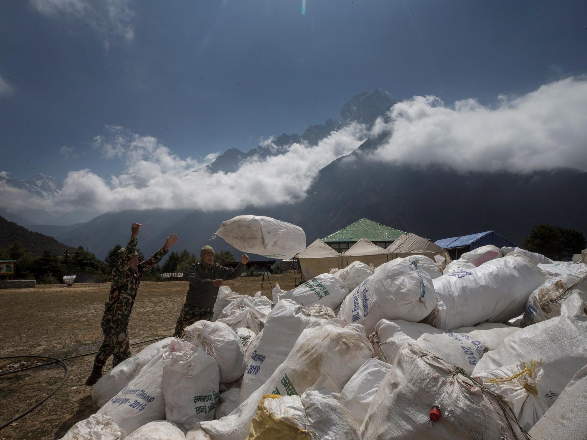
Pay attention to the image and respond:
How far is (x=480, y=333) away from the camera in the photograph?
2.17 m

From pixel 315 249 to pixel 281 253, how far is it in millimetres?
10337

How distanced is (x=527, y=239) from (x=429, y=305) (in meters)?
43.9

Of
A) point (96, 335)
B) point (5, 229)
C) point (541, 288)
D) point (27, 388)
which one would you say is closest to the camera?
point (541, 288)

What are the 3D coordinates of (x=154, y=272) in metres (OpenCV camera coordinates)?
(-11.97, 4.59, 26.08)

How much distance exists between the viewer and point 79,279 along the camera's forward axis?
79.6ft

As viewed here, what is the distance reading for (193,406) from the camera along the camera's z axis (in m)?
1.93

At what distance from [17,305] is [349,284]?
11.2 metres

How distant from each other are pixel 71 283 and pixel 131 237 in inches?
707

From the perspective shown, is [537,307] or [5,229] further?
[5,229]

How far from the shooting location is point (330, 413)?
1.15 metres

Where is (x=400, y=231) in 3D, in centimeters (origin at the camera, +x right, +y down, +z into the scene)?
(780, 93, 2241)

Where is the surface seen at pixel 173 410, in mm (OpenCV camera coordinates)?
(-752, 1200, 1901)

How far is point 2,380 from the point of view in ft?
11.6

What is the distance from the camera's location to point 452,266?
11.5ft

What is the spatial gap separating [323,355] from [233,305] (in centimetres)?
227

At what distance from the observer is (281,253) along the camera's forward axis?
11.4 feet

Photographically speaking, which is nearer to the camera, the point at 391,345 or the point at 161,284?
the point at 391,345

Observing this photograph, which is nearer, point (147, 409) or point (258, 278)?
point (147, 409)

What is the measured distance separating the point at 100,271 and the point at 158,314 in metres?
24.6

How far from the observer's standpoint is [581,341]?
146cm

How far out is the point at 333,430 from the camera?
3.68ft

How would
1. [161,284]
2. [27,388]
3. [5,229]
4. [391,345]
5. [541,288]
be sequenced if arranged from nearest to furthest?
[391,345], [541,288], [27,388], [161,284], [5,229]
